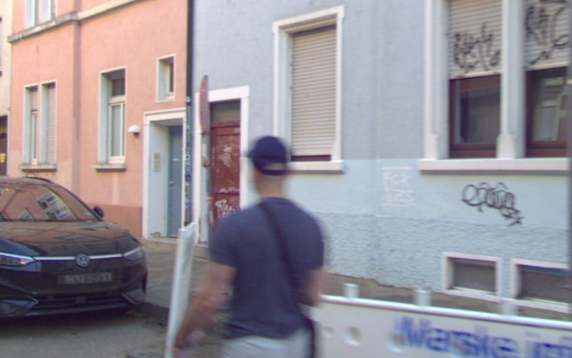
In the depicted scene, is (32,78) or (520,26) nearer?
(520,26)

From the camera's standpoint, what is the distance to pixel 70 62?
50.1ft

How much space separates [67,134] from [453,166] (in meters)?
10.5

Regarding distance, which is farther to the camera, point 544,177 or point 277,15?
point 277,15

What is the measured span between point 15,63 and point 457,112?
44.9 ft

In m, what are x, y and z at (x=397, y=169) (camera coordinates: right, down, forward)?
(1.38, -0.11, 8.02)

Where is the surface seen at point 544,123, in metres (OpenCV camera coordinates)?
(2.91, -0.60, 7.10)

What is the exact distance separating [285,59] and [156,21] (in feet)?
12.4

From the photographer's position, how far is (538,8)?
669 cm

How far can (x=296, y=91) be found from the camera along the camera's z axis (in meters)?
9.95

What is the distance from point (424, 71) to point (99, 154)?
886 cm

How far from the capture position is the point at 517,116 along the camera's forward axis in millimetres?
6768

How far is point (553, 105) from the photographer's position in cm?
708

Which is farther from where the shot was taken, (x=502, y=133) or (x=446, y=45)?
(x=446, y=45)

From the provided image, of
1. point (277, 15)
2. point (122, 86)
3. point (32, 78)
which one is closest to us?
point (277, 15)

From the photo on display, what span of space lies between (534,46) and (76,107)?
1119 centimetres

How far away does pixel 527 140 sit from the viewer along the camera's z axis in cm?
684

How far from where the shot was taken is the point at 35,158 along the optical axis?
17.4 metres

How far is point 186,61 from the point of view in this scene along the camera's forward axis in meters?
11.9

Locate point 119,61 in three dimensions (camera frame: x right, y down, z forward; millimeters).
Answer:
(-3345, -2338, 13783)

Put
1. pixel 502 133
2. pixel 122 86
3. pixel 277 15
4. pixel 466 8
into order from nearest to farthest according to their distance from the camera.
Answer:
pixel 502 133
pixel 466 8
pixel 277 15
pixel 122 86

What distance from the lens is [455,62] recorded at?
24.8 ft

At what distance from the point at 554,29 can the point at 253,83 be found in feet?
16.5
